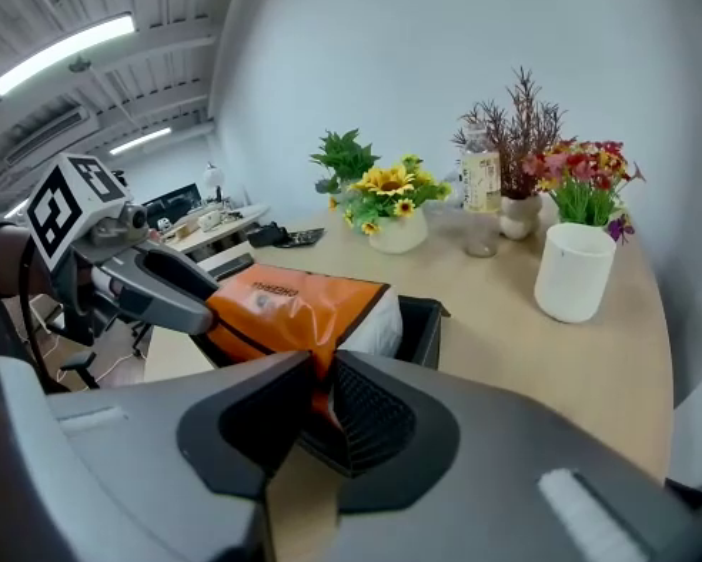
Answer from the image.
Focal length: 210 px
**Question:** Depth reading at point column 410, row 224?
Options: 87.3 centimetres | 40.8 centimetres
**Answer:** 40.8 centimetres

**Question:** Depth reading at the pack at column 286, row 313?
Options: 25.4 centimetres | 12.8 centimetres
**Answer:** 12.8 centimetres

**Question:** Depth reading at point column 184, row 150?
Options: 333.9 centimetres | 189.6 centimetres
**Answer:** 333.9 centimetres

**Question:** Depth reading at point column 510, row 236?
Options: 72.6 centimetres | 37.3 centimetres | 141.5 centimetres | 19.1 centimetres
**Answer:** 37.3 centimetres

**Question:** Depth reading at point column 380, row 143?
Options: 94.1 centimetres | 305.1 centimetres | 206.2 centimetres | 139.3 centimetres
**Answer:** 94.1 centimetres

**Question:** Depth reading at point column 484, row 216?
Options: 16.5 centimetres | 31.5 centimetres
**Answer:** 31.5 centimetres

**Question:** How far does the camera sit from point column 183, row 164?
Options: 217.6 centimetres | 343.9 centimetres
**Answer:** 343.9 centimetres

**Question:** What is the Euclidean distance between the pack at column 286, row 313 and point column 410, row 224?
Options: 34.6 centimetres | 19.3 centimetres | 10.8 centimetres | 6.0 centimetres
**Answer:** 34.6 centimetres

